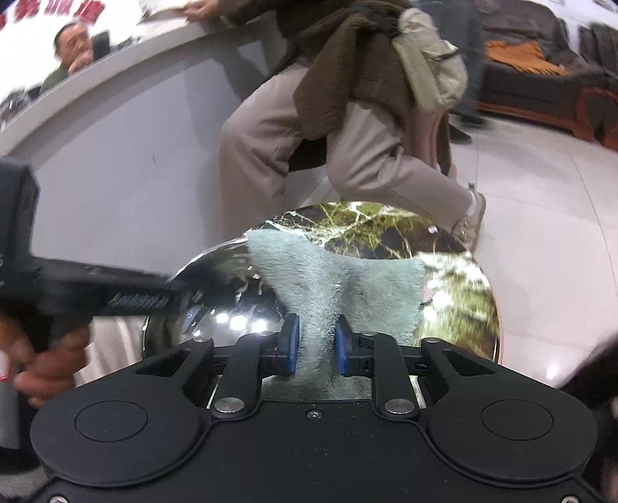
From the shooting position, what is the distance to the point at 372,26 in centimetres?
44.8

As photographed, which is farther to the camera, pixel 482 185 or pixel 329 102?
pixel 482 185

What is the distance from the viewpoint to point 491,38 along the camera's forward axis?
1327 mm

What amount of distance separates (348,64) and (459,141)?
1.03 meters

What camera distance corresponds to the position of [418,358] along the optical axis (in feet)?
0.28

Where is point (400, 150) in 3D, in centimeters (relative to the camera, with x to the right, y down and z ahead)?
(19.5, -24.0, 62.3)

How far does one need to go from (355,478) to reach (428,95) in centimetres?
64.6

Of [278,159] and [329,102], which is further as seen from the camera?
[278,159]

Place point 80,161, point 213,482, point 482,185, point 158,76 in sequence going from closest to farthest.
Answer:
point 213,482, point 80,161, point 158,76, point 482,185

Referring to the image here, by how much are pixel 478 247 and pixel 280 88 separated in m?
0.72

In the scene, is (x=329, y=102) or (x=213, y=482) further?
(x=329, y=102)

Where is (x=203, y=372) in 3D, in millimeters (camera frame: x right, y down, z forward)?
(-32, 33, 75)

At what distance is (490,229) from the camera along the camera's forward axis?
2.769 feet

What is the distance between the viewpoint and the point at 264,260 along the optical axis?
0.506 ft

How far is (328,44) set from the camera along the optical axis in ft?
1.57

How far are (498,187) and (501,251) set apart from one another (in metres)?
0.35

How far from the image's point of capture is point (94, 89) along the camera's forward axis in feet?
1.38

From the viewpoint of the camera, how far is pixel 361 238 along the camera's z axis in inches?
11.17

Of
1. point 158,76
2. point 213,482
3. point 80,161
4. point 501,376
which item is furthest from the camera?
point 158,76

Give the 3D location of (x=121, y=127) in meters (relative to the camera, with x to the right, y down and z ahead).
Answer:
(-0.443, -0.293, 0.515)

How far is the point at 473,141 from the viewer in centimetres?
122.6

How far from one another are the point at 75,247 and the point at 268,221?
0.50 m

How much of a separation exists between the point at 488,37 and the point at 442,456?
93.20 inches
